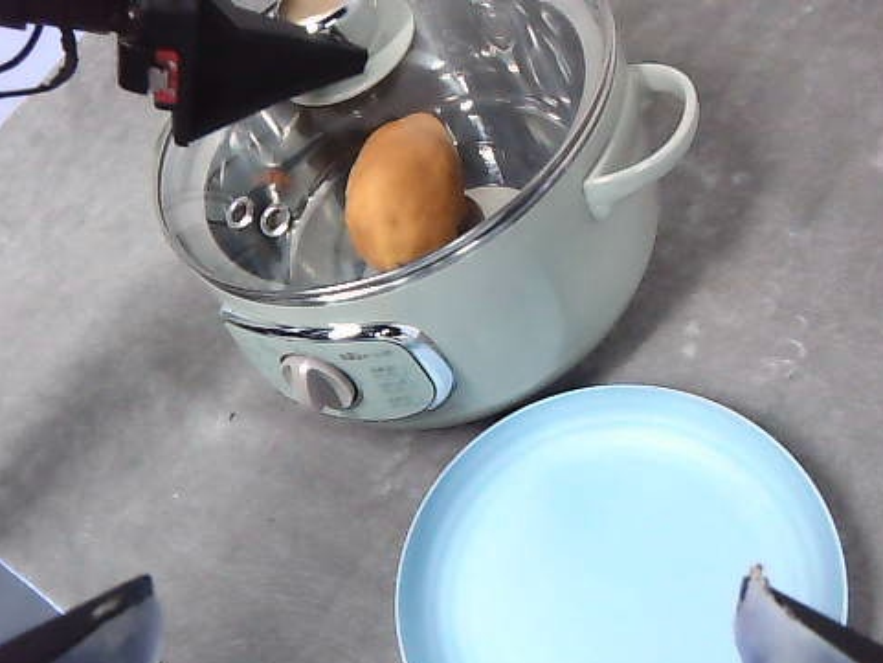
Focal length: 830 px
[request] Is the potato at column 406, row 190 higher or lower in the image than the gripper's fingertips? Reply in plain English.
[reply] In the image, the potato at column 406, row 190 appears higher than the gripper's fingertips.
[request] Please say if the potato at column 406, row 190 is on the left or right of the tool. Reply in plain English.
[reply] Aligning the TCP with the potato at column 406, row 190 requires a shift to the left.
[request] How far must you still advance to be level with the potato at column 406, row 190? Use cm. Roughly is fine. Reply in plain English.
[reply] The forward distance from the fingertips along the gripper's axis to the potato at column 406, row 190 is 33 cm.
